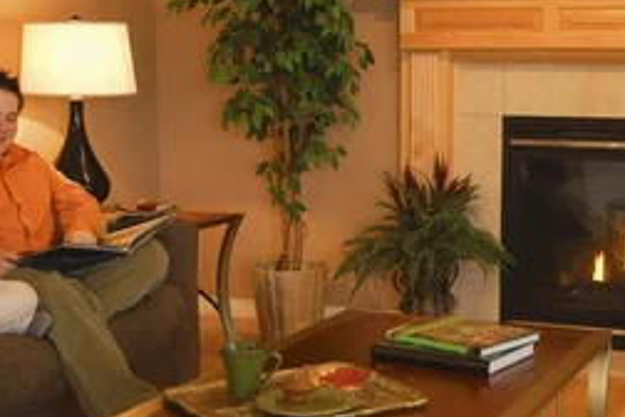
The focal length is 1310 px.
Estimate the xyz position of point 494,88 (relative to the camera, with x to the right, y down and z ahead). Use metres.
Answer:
(0.69, -0.46, 4.97)

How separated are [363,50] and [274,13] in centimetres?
43

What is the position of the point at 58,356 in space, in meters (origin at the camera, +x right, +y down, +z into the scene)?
(-0.63, 0.37, 3.31)

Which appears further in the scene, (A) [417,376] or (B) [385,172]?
(B) [385,172]

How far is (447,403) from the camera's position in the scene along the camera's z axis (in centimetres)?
261

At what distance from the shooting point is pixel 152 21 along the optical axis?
217 inches

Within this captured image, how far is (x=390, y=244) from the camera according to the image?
4.88m

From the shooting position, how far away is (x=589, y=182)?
16.1 feet

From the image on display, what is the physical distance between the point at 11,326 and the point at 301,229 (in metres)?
2.06

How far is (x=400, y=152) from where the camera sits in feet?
16.8

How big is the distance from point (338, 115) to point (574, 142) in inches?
37.6

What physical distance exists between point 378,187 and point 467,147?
0.40 metres

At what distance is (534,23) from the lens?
4741 millimetres

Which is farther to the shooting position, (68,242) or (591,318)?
(591,318)

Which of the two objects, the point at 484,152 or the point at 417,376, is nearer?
the point at 417,376

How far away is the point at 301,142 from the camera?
5030mm

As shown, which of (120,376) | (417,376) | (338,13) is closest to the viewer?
(417,376)

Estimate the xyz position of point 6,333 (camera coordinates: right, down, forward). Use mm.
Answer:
(-744, 306, 3255)

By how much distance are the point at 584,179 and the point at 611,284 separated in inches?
16.1

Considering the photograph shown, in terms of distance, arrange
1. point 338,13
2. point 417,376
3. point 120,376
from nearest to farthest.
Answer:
point 417,376 → point 120,376 → point 338,13

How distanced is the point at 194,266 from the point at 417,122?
50.4 inches

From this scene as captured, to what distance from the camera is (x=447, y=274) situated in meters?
4.89

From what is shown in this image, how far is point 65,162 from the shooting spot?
4581 mm
